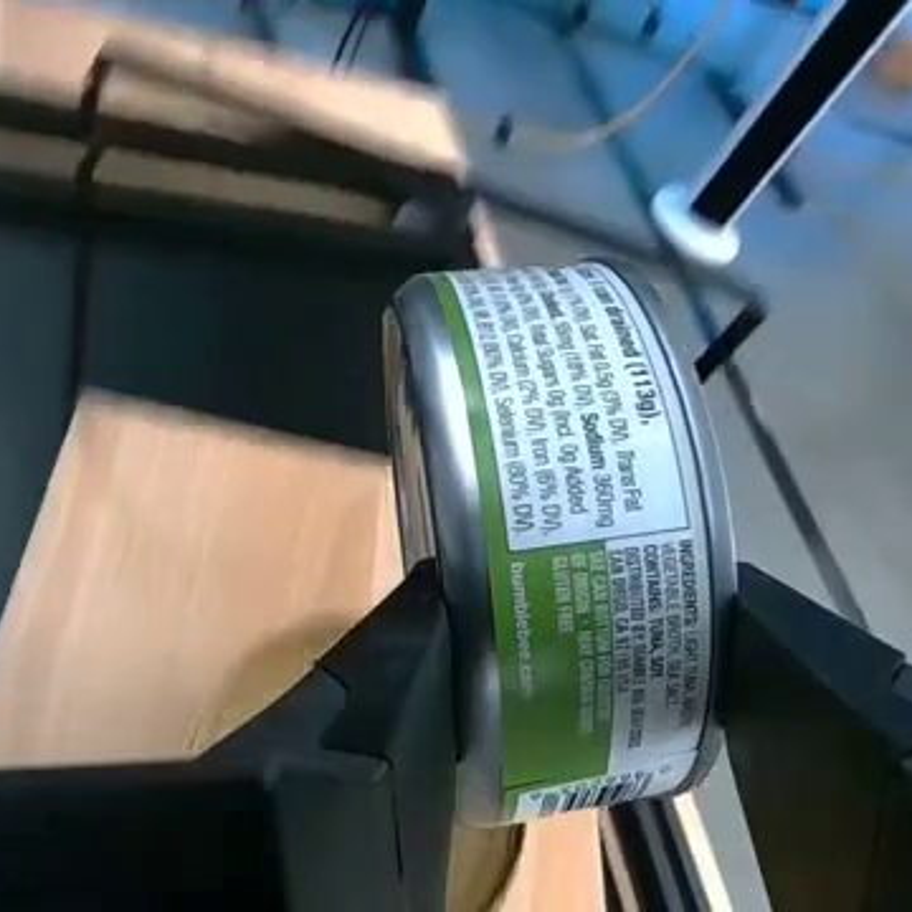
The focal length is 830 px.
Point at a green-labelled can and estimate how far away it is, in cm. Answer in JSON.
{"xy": [561, 490], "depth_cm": 9.1}
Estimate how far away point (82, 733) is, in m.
0.243
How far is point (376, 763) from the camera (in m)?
0.059
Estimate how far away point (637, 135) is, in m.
2.860
